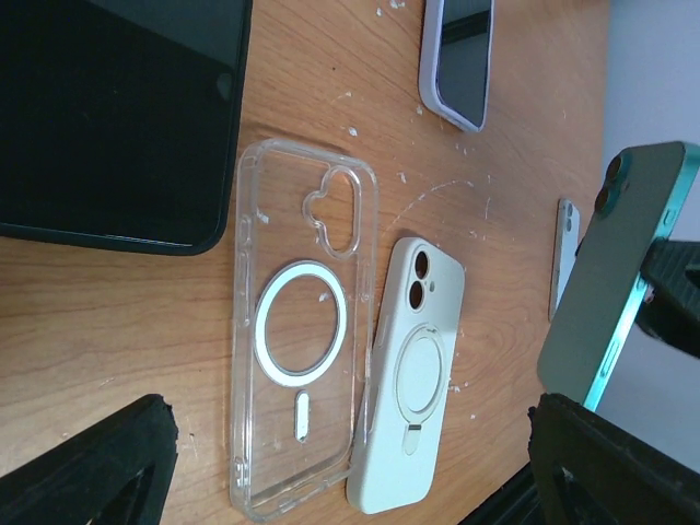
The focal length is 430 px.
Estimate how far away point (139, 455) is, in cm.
8.0
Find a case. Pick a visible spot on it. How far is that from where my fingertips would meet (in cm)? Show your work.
Where the fingertips would meet: at (352, 420), depth ≈ 9.5 cm
Case: at (307, 205), depth ≈ 19.2 cm
Forward = object depth - fingertip depth = 19.2 - 9.5 = 9.7 cm
Right of the fingertips ≈ -1.9 cm
Down from the fingertips ≈ -6.1 cm
Total distance = √(forward² + right² + down²) = √(9.7² + (-1.9)² + (-6.1)²) = 11.6 cm
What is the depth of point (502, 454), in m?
0.390
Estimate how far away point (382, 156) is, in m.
0.234
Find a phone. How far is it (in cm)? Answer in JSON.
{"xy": [392, 470], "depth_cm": 23.0}
